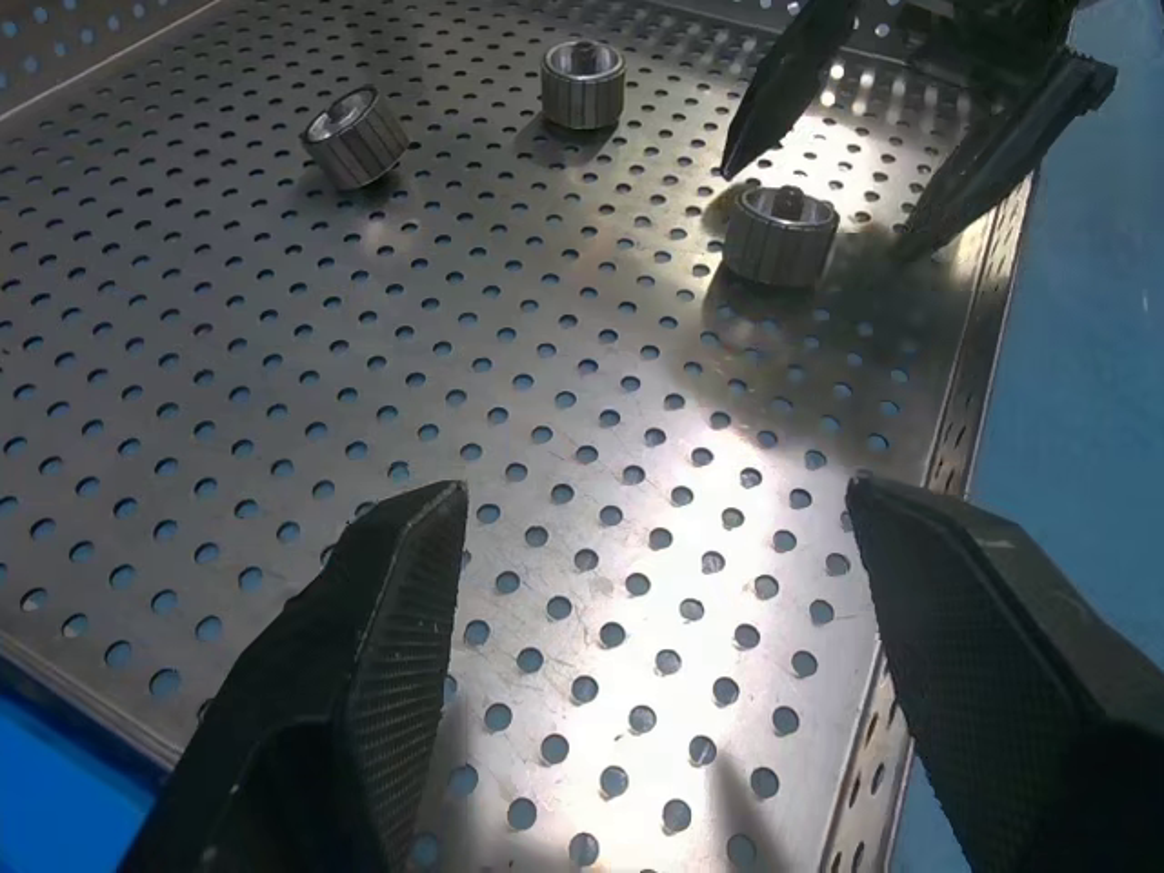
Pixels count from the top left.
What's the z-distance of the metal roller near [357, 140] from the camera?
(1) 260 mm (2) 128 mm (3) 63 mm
1
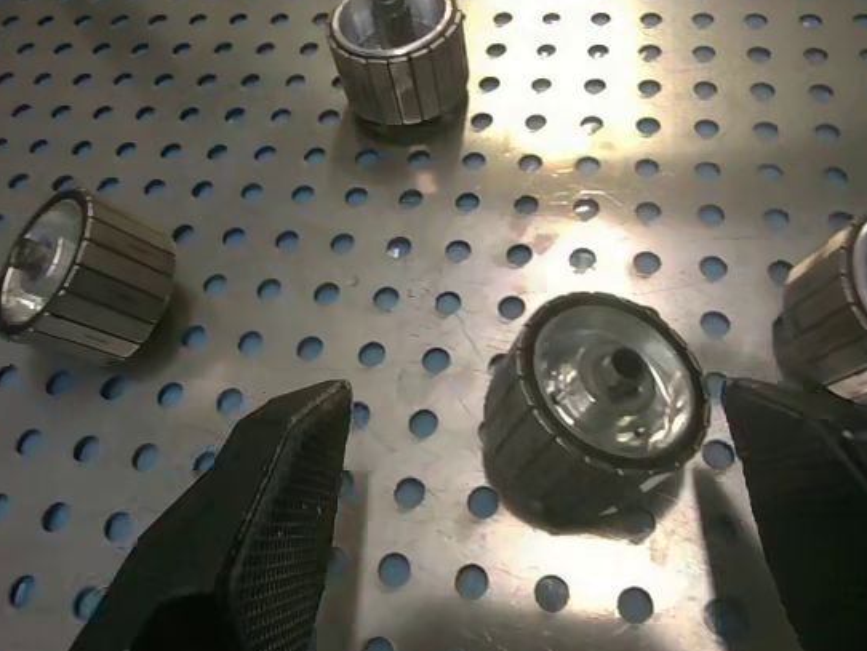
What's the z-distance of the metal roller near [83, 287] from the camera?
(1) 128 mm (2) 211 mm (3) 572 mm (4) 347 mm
1
